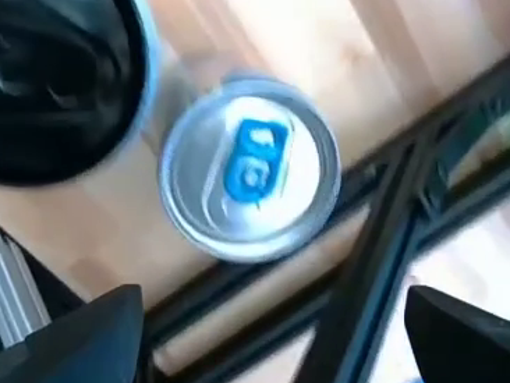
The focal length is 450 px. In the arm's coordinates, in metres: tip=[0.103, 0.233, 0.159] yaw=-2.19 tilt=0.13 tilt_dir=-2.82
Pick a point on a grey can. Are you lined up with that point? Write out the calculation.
Grey can: at (248, 176)
Spot straight below the gripper: (257, 248)
Gap right in the picture ≈ -0.003 m
Gap up in the picture ≈ 0.021 m
Picture right, in the arm's axes = (cos(yaw), sin(yaw)) = (cos(-2.19), sin(-2.19)) = (-0.580, -0.814)
Picture up, in the arm's axes = (-sin(yaw), cos(yaw)) = (0.814, -0.580)
Move = gap right × picture right + gap up × picture up = -0.003 × (-0.580, -0.814) + 0.021 × (0.814, -0.580) = (0.019, -0.010) m
New position = tip + move = (0.103, 0.233) + (0.019, -0.010) = (0.122, 0.223) m
Length of the move = √(0.019² + (-0.010)²) = 0.021 m
Lined up (within 0.02 m)? 0.021 ≥ 0.02, so no
